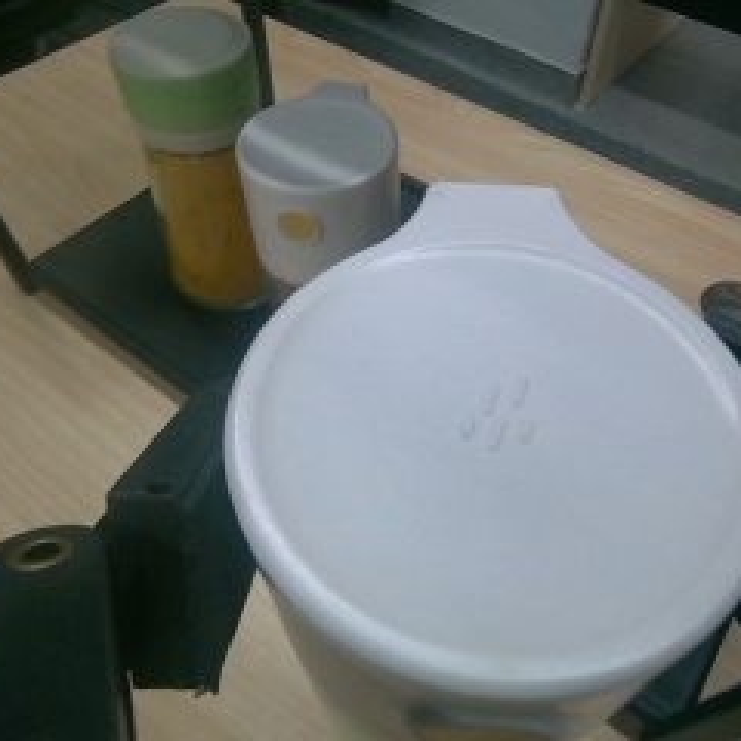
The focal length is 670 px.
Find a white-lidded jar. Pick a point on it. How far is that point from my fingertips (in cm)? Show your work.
Where the fingertips would meet: at (466, 410), depth ~ 11.2 cm
White-lidded jar: at (501, 464), depth ~ 7.5 cm
Forward = object depth - fingertip depth = 7.5 - 11.2 = -3.7 cm
Right of the fingertips ~ 0.1 cm
Down from the fingertips ~ 0.4 cm
Distance = sqrt(forward**2 + right**2 + down**2) = sqrt((-3.7)**2 + 0.1**2 + 0.4**2) = 3.7 cm
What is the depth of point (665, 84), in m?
1.821
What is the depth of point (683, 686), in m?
0.276
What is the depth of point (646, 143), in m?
1.644
